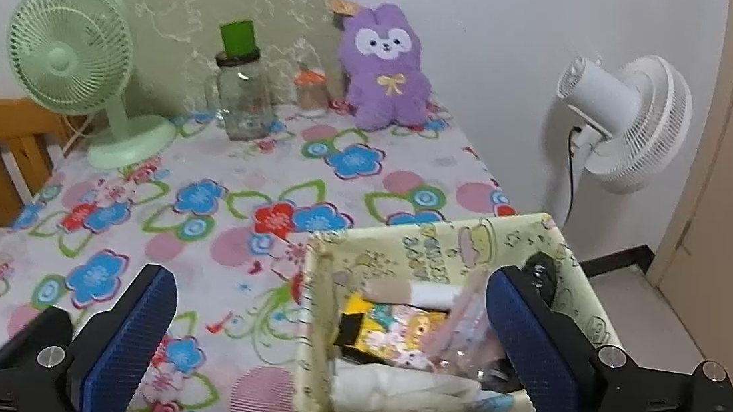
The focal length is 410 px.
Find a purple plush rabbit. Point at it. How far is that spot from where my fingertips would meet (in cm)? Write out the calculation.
Where the fingertips would meet: at (333, 270), depth: about 12.9 cm
Purple plush rabbit: at (379, 44), depth: about 64.8 cm
Ahead = object depth - fingertip depth = 64.8 - 12.9 = 51.9 cm
Right of the fingertips: about 7.9 cm
Down from the fingertips: about -22.0 cm
Straight-line distance = sqrt(ahead^2 + right^2 + down^2) = sqrt(51.9^2 + 7.9^2 + (-22.0)^2) = 56.9 cm
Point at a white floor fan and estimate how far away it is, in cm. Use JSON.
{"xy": [639, 111], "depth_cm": 60.2}
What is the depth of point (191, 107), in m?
0.78
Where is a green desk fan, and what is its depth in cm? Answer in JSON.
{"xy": [68, 32], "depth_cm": 46.2}
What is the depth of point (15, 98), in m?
0.71
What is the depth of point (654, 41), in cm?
74.5
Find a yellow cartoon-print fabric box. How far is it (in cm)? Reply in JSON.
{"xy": [427, 252], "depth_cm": 30.7}
